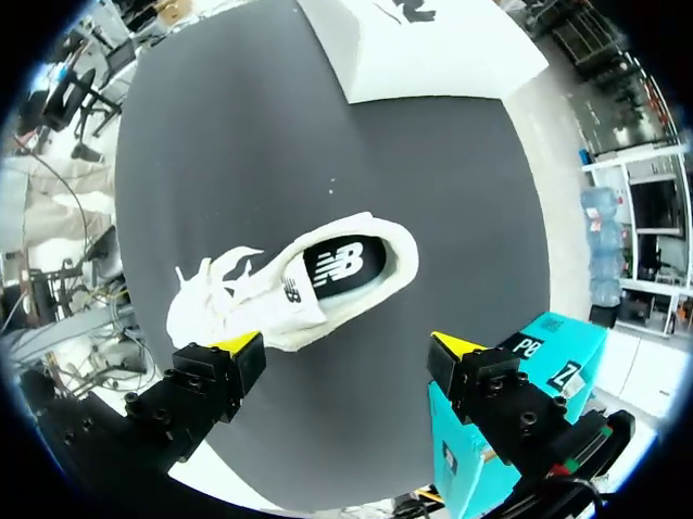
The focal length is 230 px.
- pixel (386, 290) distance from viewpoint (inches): 7.0
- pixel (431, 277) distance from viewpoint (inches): 11.0
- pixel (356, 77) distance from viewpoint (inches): 7.7
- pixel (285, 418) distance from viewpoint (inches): 10.7
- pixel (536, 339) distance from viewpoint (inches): 10.2
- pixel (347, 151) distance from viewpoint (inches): 10.2
